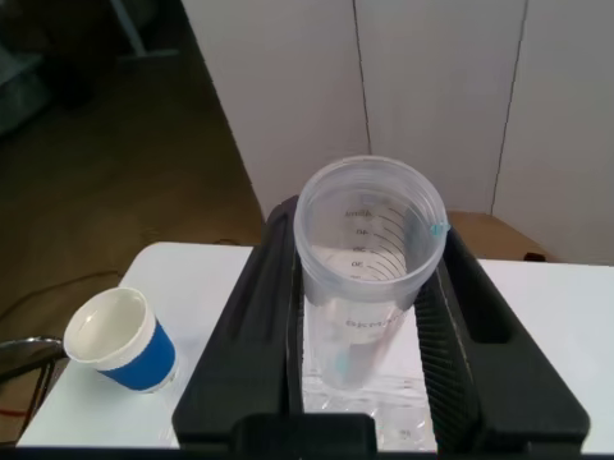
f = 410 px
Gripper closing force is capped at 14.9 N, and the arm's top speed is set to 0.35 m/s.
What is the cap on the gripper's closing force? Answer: 14.9 N
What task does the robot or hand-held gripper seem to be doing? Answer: Grasping or moving a clear container
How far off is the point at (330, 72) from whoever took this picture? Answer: approx. 110.8 centimetres
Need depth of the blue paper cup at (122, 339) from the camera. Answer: approx. 38.9 centimetres
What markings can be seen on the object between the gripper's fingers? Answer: It has printed graduation lines with numbers, like a measuring scale.
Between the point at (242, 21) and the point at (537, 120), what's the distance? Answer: approx. 76.7 centimetres
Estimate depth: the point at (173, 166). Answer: approx. 206.9 centimetres
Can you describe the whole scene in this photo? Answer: A dark gripper holds a clear plastic container above a white tabletop. A cup with a blue band stands on the left side of the table. Pale panels rise behind the table, and a dark brownish floor shows at the upper left.
